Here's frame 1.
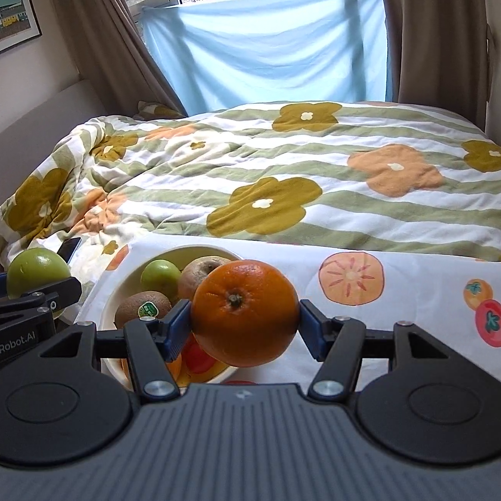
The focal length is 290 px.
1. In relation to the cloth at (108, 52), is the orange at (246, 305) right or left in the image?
Right.
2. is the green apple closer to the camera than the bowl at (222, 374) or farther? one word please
Farther.
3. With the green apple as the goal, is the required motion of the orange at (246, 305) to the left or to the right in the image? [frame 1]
Left.
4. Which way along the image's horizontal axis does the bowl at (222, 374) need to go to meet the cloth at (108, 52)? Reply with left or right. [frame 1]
Left.
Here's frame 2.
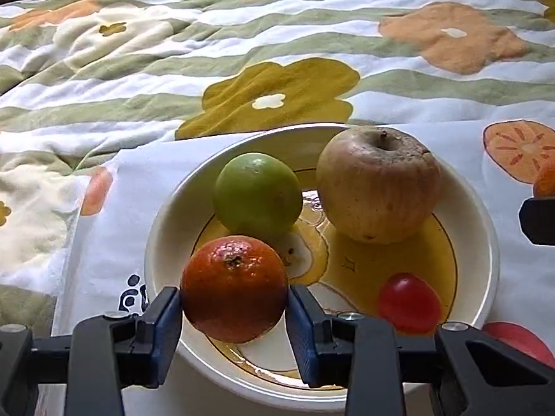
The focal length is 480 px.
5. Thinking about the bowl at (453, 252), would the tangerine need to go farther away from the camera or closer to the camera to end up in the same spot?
Farther.
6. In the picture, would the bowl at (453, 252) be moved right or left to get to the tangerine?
Left.
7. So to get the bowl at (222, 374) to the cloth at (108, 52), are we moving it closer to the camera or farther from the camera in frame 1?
Farther.
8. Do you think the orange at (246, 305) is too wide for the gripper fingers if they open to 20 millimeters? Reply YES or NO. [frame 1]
YES.
